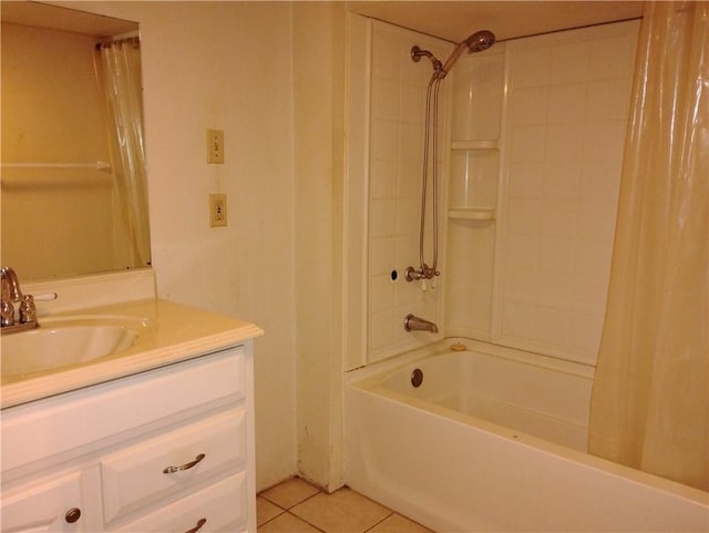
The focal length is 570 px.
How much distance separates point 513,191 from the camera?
2328 millimetres

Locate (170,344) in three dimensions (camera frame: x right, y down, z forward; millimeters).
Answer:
(-397, 167, 1221)

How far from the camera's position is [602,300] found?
2.13 m

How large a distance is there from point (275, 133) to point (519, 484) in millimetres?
1386

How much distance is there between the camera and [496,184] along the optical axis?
238 cm

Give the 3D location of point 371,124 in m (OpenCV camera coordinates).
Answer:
(0.06, -0.50, 2.02)

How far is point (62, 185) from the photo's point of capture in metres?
1.54

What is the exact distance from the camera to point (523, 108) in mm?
2262

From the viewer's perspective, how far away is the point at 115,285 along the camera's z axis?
1.61 m

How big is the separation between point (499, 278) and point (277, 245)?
0.96 meters

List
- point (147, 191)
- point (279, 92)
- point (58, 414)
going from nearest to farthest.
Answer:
point (58, 414), point (147, 191), point (279, 92)

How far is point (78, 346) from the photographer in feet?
4.53

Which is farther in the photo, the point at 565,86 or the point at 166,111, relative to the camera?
the point at 565,86

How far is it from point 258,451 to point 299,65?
1411 mm

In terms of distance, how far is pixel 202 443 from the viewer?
4.22ft

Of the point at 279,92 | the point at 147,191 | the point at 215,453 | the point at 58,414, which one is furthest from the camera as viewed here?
the point at 279,92

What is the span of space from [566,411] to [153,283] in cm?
159

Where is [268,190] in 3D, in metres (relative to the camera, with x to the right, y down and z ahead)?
(-0.30, -0.27, 2.01)

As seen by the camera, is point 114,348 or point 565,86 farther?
point 565,86

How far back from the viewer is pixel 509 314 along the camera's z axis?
2.39m

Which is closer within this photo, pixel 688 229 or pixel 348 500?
pixel 688 229

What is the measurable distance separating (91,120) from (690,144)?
1.53m

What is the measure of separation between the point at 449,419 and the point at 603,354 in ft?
1.76
